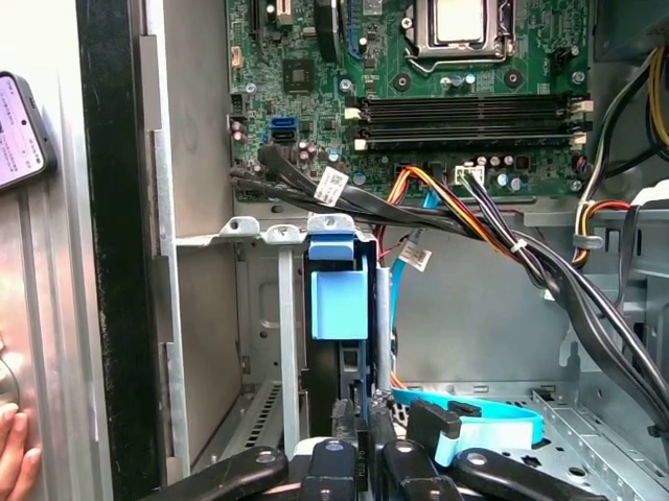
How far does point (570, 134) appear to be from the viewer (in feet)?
0.867

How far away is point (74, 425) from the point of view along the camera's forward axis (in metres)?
0.338

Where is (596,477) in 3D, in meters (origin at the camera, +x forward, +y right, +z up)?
(0.212, 0.136, -0.116)

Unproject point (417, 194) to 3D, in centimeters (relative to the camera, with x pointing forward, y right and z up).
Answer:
(28.4, 5.7, 4.2)

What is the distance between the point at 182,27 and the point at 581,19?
0.256 m

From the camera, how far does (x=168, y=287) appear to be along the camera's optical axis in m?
0.148

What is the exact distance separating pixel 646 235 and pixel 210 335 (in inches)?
10.01

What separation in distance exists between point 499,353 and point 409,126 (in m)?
0.183

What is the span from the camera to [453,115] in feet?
0.904

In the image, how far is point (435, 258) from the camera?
31.2cm

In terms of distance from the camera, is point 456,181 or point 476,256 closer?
point 456,181

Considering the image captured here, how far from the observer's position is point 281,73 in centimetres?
28.5

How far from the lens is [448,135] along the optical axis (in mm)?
275

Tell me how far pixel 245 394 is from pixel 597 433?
23.8cm

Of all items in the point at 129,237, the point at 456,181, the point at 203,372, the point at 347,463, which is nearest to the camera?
the point at 347,463

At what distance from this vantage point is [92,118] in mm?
137

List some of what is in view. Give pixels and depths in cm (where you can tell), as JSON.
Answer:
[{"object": "phone", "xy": [16, 136], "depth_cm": 30.3}, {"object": "blue flat cable", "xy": [490, 415]}, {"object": "metal drive cage", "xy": [286, 237], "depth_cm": 15.4}, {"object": "disk", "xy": [341, 299], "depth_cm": 15.6}]

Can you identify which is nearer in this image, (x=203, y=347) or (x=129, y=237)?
(x=129, y=237)
